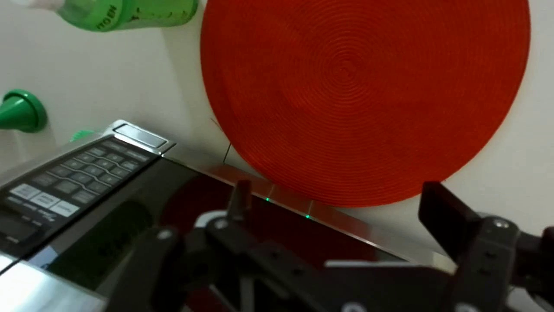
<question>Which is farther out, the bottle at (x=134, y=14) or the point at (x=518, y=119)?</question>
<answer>The point at (x=518, y=119) is farther.</answer>
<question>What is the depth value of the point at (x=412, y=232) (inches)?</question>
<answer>About 17.8 in.</answer>
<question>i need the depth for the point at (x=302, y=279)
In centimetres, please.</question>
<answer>The depth is 8.1 cm.</answer>
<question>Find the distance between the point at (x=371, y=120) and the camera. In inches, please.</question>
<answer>The point at (x=371, y=120) sits about 15.6 in away.</answer>
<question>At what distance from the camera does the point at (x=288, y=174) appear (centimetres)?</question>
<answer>Roughly 45.1 cm.</answer>
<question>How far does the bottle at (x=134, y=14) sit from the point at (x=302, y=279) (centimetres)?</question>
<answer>Around 28.4 cm.</answer>
